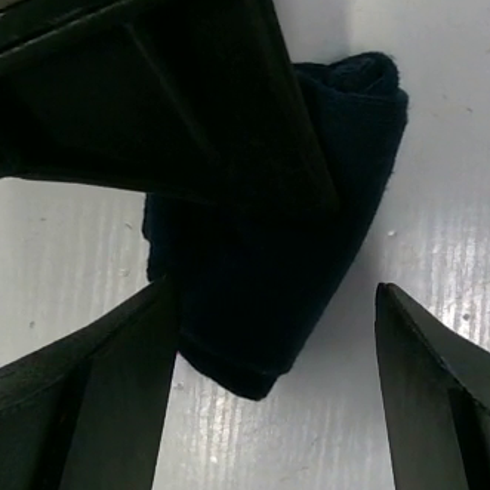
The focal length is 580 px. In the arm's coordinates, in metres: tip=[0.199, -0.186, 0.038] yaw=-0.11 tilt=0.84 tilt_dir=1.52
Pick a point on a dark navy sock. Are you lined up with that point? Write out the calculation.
Dark navy sock: at (258, 283)
Where the gripper would land if it went straight down: (280, 287)
Offset right in the image ≈ -0.006 m
Offset up in the image ≈ 0.001 m
Image right, in the arm's axes = (cos(yaw), sin(yaw)) = (cos(-0.11), sin(-0.11)) = (0.994, -0.110)
Image up, in the arm's axes = (-sin(yaw), cos(yaw)) = (0.110, 0.994)
Move = offset right * image right + offset up * image up = -0.006 * (0.994, -0.110) + 0.001 * (0.110, 0.994) = (-0.006, 0.002) m
New position = tip + move = (0.199, -0.186) + (-0.006, 0.002) = (0.193, -0.184) m
Distance to move = sqrt((-0.006)^2 + 0.002^2) = 0.006 m
Lined up (within 0.02 m)? 0.006 < 0.02, so yes
